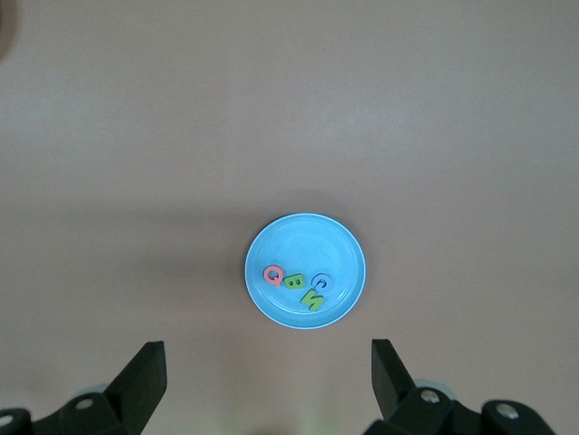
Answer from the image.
**Question:** Should the TCP slide left or right to align with the blue plate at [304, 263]?
Options: left | right
**Answer:** right

**Question:** What is the forward (approach-axis) distance from the jaw tips to the blue plate?
Options: 63mm | 423mm | 118mm | 224mm
**Answer:** 423mm

